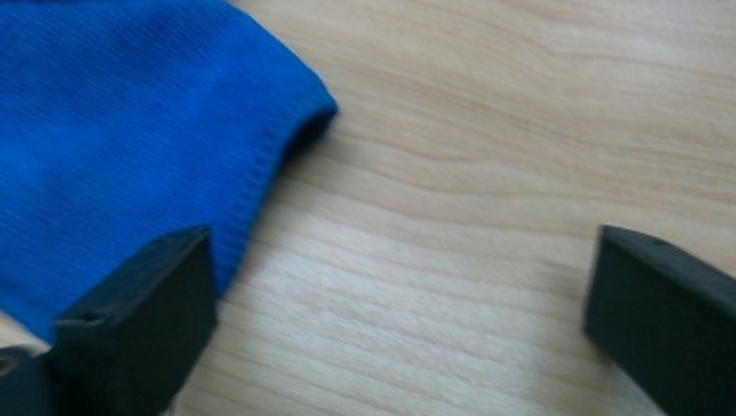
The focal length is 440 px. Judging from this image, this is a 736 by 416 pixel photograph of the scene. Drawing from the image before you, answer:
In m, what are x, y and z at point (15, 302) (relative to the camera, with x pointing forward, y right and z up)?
(0.097, -0.080, -0.021)

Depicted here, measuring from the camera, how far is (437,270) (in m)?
0.12

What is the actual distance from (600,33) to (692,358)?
117 mm

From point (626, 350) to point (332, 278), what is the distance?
0.07 metres

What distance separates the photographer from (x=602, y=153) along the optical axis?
0.13 m

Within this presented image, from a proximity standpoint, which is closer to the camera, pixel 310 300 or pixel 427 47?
pixel 310 300

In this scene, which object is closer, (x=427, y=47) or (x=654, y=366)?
(x=654, y=366)

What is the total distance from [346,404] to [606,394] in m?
0.06

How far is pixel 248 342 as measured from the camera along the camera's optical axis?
110 millimetres

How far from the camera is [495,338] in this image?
10.8 cm

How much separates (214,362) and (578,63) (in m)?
0.14

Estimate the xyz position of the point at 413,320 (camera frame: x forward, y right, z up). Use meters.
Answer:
(0.111, 0.011, -0.029)

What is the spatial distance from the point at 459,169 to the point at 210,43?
8.2cm

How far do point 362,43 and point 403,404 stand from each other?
11.1 cm

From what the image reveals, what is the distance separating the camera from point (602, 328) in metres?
0.09

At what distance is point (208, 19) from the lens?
5.03 inches

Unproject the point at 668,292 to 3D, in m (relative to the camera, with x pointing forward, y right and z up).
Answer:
(0.069, 0.048, -0.013)

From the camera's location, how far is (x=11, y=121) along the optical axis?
0.12 m

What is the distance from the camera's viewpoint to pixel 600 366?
0.346ft

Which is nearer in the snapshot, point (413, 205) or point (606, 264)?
point (606, 264)

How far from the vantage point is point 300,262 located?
0.12 metres

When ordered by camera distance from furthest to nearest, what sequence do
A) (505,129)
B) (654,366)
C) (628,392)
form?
(505,129)
(628,392)
(654,366)

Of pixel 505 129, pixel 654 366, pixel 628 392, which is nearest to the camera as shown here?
pixel 654 366
